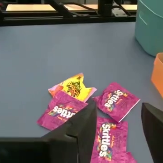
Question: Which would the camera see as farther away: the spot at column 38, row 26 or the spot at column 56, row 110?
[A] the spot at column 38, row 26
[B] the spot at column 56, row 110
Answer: A

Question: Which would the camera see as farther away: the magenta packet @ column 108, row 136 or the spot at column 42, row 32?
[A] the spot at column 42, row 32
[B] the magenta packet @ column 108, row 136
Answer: A

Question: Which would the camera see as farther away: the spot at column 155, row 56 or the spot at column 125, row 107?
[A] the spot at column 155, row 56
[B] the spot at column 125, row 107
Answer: A

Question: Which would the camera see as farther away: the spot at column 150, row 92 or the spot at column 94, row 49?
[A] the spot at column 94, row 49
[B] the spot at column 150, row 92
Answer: A

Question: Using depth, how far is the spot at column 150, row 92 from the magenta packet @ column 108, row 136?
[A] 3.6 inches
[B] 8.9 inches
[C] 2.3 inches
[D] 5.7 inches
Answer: D

